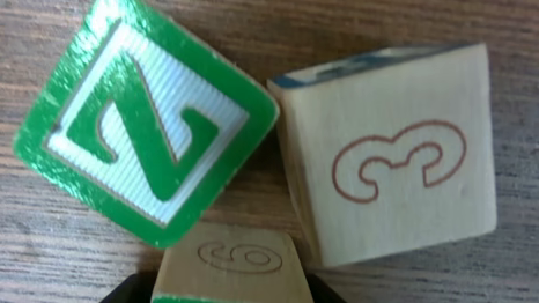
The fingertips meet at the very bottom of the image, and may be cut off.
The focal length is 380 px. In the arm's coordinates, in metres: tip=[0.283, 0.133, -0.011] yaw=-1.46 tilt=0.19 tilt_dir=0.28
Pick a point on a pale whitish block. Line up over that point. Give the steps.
Pale whitish block: at (384, 125)
Going straight down, the gripper lands at: (224, 287)
Error right in the picture ≈ 0.024 m
Error up in the picture ≈ 0.048 m
Picture right, in the arm's axes = (cos(yaw), sin(yaw)) = (cos(-1.46), sin(-1.46)) = (0.111, -0.994)
Picture up, in the arm's axes = (-sin(yaw), cos(yaw)) = (0.994, 0.111)
Move = error right * picture right + error up * picture up = 0.024 * (0.111, -0.994) + 0.048 * (0.994, 0.111) = (0.050, -0.019) m
Target = tip + move = (0.283, 0.133) + (0.050, -0.019) = (0.333, 0.114) m
Length of the move = sqrt(0.050^2 + (-0.019)^2) = 0.053 m
Already lined up (within 0.02 m)? 0.053 >= 0.02, so no
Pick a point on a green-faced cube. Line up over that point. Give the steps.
Green-faced cube: at (150, 119)
Going straight down, the gripper lands at: (224, 287)
Error right in the picture ≈ -0.010 m
Error up in the picture ≈ 0.048 m
Picture right, in the arm's axes = (cos(yaw), sin(yaw)) = (cos(-1.46), sin(-1.46)) = (0.111, -0.994)
Picture up, in the arm's axes = (-sin(yaw), cos(yaw)) = (0.994, 0.111)
Move = error right * picture right + error up * picture up = -0.010 * (0.111, -0.994) + 0.048 * (0.994, 0.111) = (0.047, 0.015) m
Target = tip + move = (0.283, 0.133) + (0.047, 0.015) = (0.330, 0.148) m
Length of the move = sqrt(0.047^2 + 0.015^2) = 0.049 m
Already lined up (within 0.02 m)? 0.049 >= 0.02, so no
